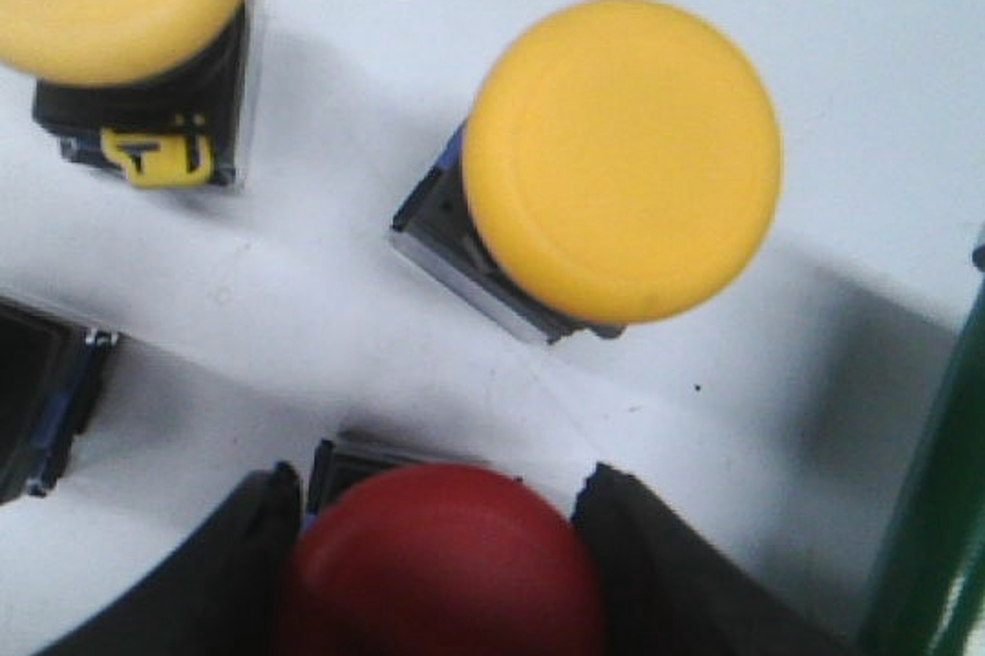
the yellow button @ (624, 139) camera depth (inches): 4
depth of the red button @ (441, 633) (inches): 4
